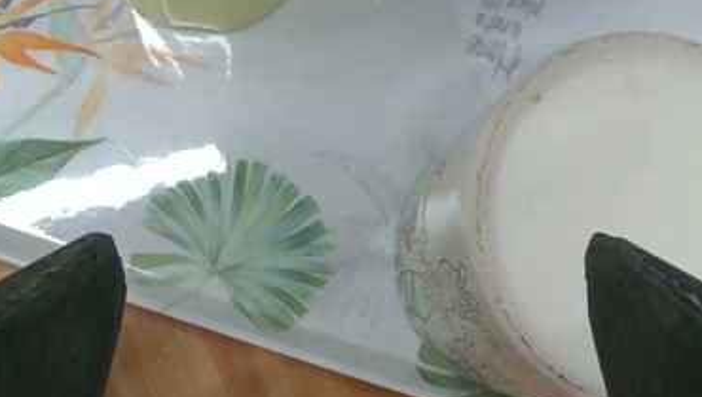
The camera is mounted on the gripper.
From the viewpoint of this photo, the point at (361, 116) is 31.7 cm away.
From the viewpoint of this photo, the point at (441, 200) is 22.8 cm away.
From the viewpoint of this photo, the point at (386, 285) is 30.7 cm away.
